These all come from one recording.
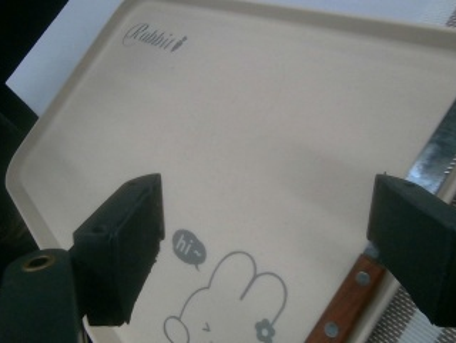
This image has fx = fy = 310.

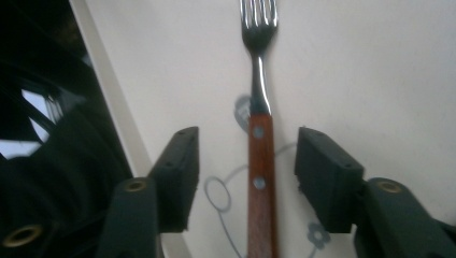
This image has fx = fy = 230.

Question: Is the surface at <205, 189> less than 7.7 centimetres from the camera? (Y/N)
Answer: N

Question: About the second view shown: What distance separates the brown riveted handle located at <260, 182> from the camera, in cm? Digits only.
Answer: 11.1

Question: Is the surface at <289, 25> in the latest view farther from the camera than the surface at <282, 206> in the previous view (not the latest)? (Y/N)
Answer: N

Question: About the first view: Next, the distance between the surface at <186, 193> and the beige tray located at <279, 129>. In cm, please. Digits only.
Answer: 8.0

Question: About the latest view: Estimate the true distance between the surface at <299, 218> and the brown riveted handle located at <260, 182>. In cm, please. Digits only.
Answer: 3.3

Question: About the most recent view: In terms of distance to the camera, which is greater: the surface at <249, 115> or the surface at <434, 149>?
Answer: surface at <249, 115>

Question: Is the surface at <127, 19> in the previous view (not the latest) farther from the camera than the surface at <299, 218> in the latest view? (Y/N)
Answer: Y

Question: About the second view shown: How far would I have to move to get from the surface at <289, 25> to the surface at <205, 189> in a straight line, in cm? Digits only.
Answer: 11.6

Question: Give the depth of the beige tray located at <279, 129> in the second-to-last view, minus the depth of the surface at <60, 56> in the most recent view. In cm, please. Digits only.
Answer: -14.8

